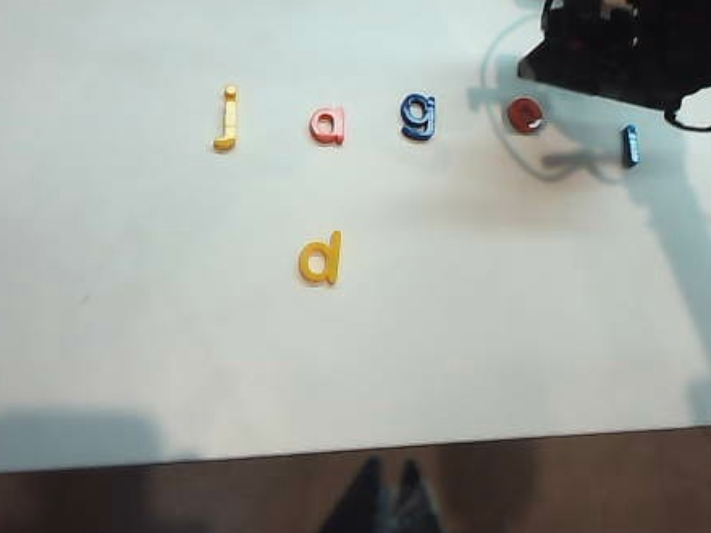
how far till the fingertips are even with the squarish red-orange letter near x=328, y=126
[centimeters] 36.3 cm.
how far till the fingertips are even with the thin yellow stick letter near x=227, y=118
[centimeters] 34.4 cm.
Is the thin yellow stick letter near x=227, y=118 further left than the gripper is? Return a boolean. True
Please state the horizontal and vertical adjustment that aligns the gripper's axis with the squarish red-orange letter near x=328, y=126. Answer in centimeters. Left by 7.9 cm / down by 10.9 cm.
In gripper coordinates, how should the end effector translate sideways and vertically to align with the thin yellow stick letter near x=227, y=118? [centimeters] Left by 13.5 cm / down by 9.6 cm.
